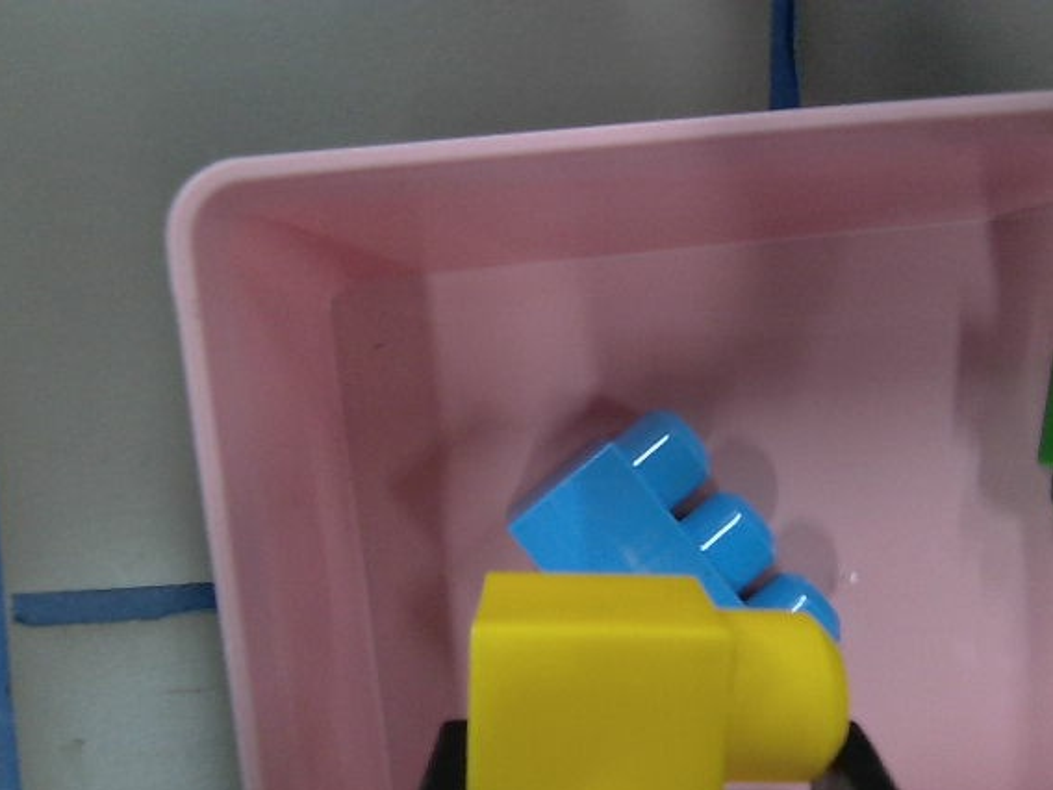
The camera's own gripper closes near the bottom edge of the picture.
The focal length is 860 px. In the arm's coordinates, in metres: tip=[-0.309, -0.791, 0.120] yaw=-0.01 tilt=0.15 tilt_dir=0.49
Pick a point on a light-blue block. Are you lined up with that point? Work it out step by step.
Light-blue block: pixel (605, 518)
Where the gripper would land: (657, 756)
Gap right in the image: about 0.003 m
Gap up in the image: about 0.035 m
Image right, in the arm's axes = (cos(yaw), sin(yaw)) = (cos(-0.01), sin(-0.01)) = (1.000, -0.010)
Image up, in the arm's axes = (-sin(yaw), cos(yaw)) = (0.010, 1.000)
Move = gap right * image right + gap up * image up = 0.003 * (1.000, -0.010) + 0.035 * (0.010, 1.000) = (0.003, 0.035) m
New position = tip + move = (-0.309, -0.791) + (0.003, 0.035) = (-0.306, -0.756) m
Length of the move = sqrt(0.003^2 + 0.035^2) = 0.035 m
Lined up (within 0.02 m)? 0.035 >= 0.02, so no
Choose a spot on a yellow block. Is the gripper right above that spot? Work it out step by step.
Yellow block: pixel (620, 690)
Where the gripper would land: (657, 756)
Gap right in the image: about -0.012 m
Gap up in the image: about 0.026 m
Image right, in the arm's axes = (cos(yaw), sin(yaw)) = (cos(-0.01), sin(-0.01)) = (1.000, -0.010)
Image up, in the arm's axes = (-sin(yaw), cos(yaw)) = (0.010, 1.000)
Move = gap right * image right + gap up * image up = -0.012 * (1.000, -0.010) + 0.026 * (0.010, 1.000) = (-0.012, 0.026) m
New position = tip + move = (-0.309, -0.791) + (-0.012, 0.026) = (-0.321, -0.765) m
Length of the move = sqrt((-0.012)^2 + 0.026^2) = 0.029 m
Lined up (within 0.02 m)? 0.029 >= 0.02, so no
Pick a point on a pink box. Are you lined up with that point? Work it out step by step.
Pink box: pixel (848, 288)
Where the gripper would land: (657, 756)
Gap right in the image: about 0.089 m
Gap up in the image: about 0.103 m
Image right, in the arm's axes = (cos(yaw), sin(yaw)) = (cos(-0.01), sin(-0.01)) = (1.000, -0.010)
Image up, in the arm's axes = (-sin(yaw), cos(yaw)) = (0.010, 1.000)
Move = gap right * image right + gap up * image up = 0.089 * (1.000, -0.010) + 0.103 * (0.010, 1.000) = (0.090, 0.102) m
New position = tip + move = (-0.309, -0.791) + (0.090, 0.102) = (-0.219, -0.689) m
Length of the move = sqrt(0.090^2 + 0.102^2) = 0.136 m
Lined up (within 0.02 m)? 0.136 >= 0.02, so no
